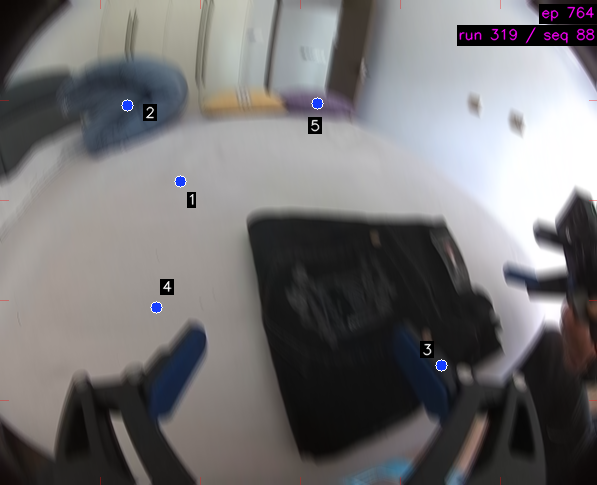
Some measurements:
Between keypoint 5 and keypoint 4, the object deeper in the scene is keypoint 5.
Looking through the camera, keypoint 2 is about 58.1cm away.
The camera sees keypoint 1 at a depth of 43.2cm.
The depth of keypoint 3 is 7.0cm.
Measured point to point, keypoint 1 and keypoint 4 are 31.8cm apart.
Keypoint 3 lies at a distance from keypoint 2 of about 111.3cm.
